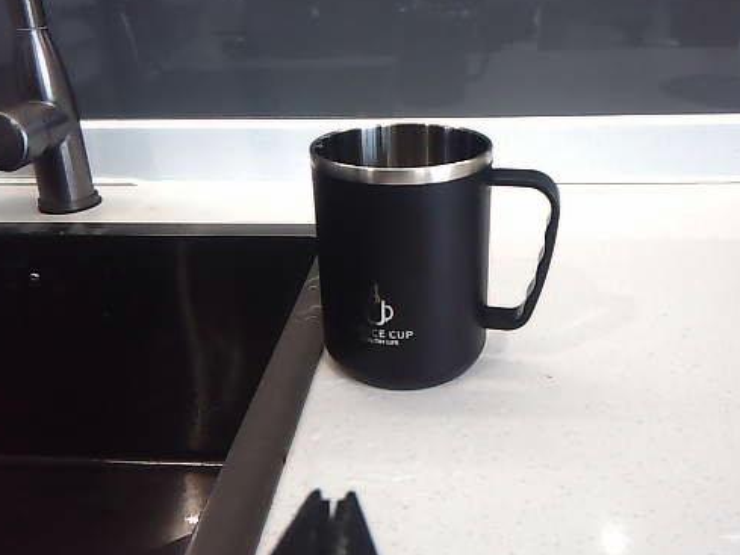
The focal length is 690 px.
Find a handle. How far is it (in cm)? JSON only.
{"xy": [498, 316], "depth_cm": 33.0}
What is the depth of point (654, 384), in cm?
32.5
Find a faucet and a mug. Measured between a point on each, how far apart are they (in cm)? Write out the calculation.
Faucet: at (37, 130), depth ≈ 50.2 cm
Mug: at (400, 188), depth ≈ 28.1 cm
Difference across the image ≈ 27.1 cm
Depth difference = 50.2 − 28.1 = 22.1 cm
Distance = √(difference across the image² + depth difference²) = √(27.1² + 22.1²) = 35.0 cm
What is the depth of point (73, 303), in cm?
52.0
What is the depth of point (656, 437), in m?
0.290
